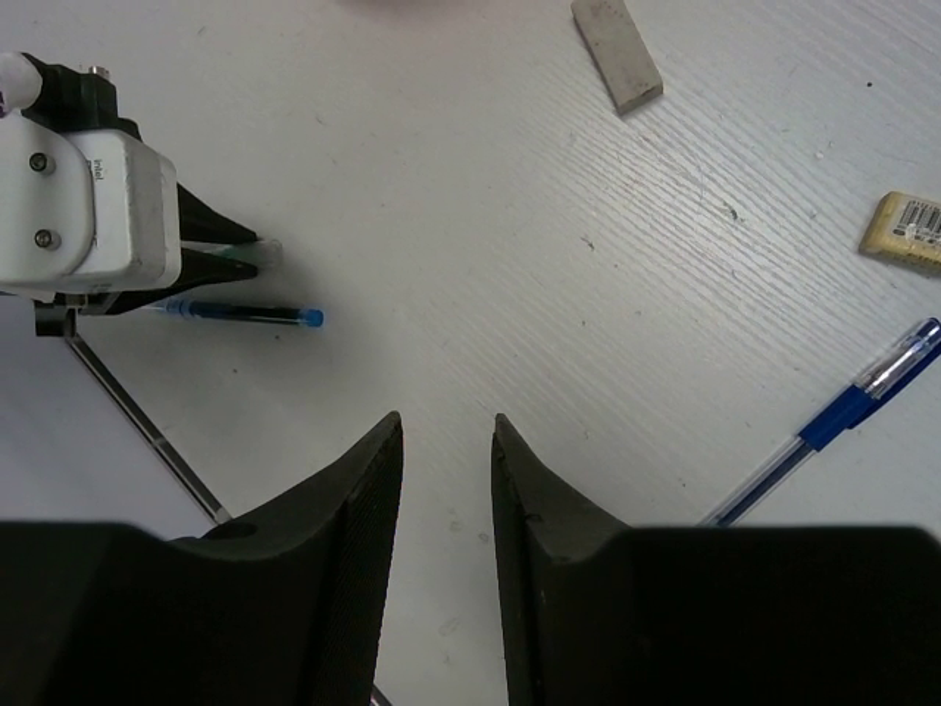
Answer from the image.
Question: How far ahead of your fingertips is the blue pen at (916, 352), counting only the way the gripper faces? Answer in centimetres.
Answer: 6.1

Question: Should the end effector go left or right so it's aligned with the blue pen at (916, 352)?
Answer: right

Question: Tell me whether the jaws would still fall short of the grey-white eraser at (622, 58) once pushed 7.9 cm along their axis. (yes/no)
Answer: yes

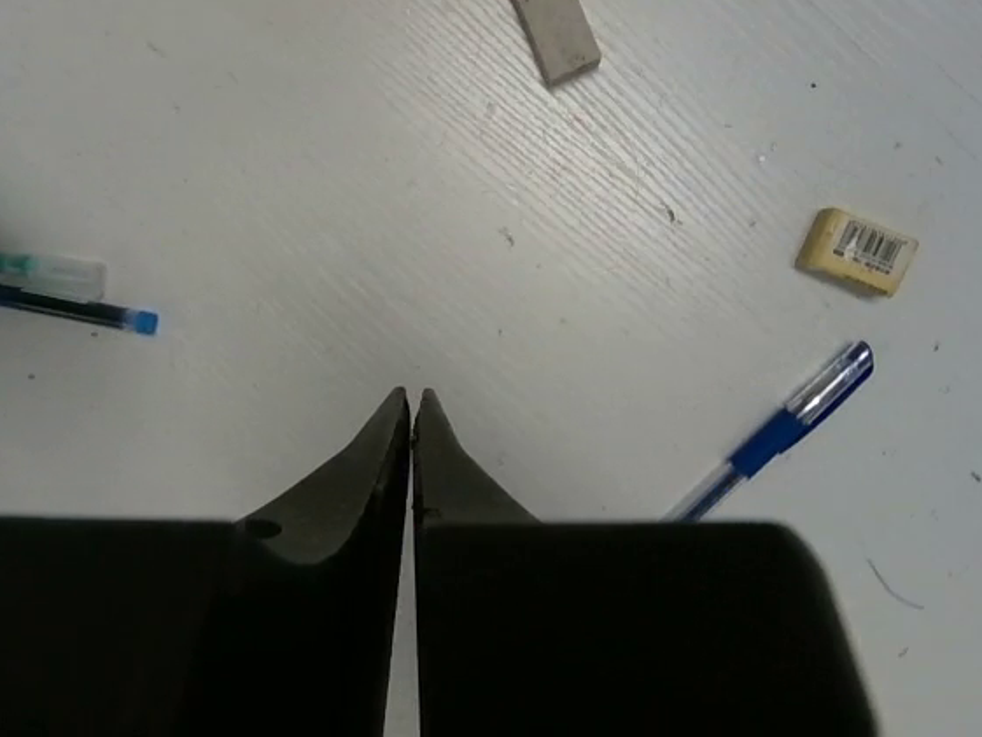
Question: How far ahead of your fingertips is the barcode, counting only the way the gripper faces? Answer in centimetres.
Answer: 9.4

Question: Should the end effector go left or right so it's aligned with the barcode?
Answer: right

Question: Tell me whether the jaws would still fall short of the blue pen at (823, 394) once pushed 3 cm along their axis. (yes/no)
Answer: yes

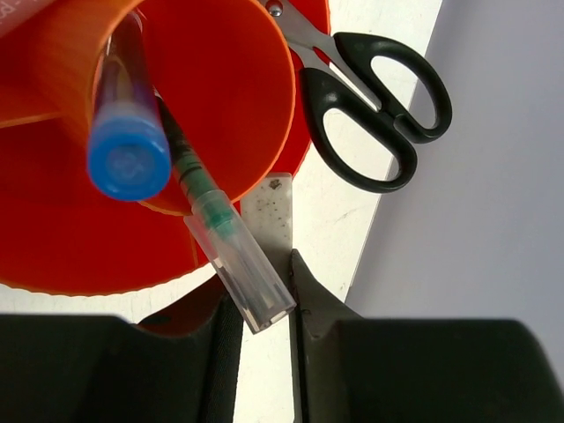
Question: How far ahead of your fingertips is the scissors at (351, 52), counting only the way the gripper faces? Answer in centimetres.
Answer: 6.0

Question: Should the end effector go left or right so it's aligned with the blue pen at (129, 166)?
Answer: left

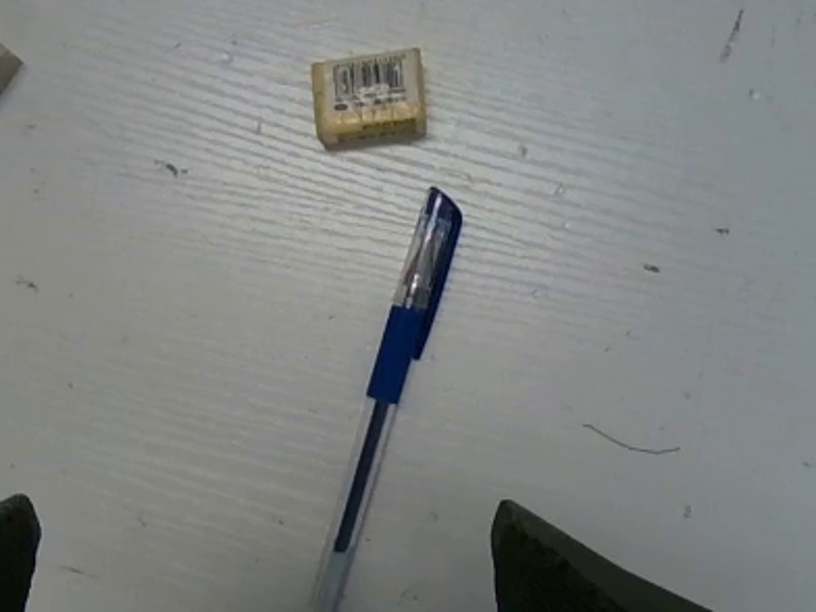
Question: How far ahead of your fingertips is the barcode at (375, 80), counting only the way the gripper faces? Answer in centimetres.
Answer: 14.6

Question: Should the end effector go left or right so it's aligned with the barcode at (375, 80)?
Answer: right

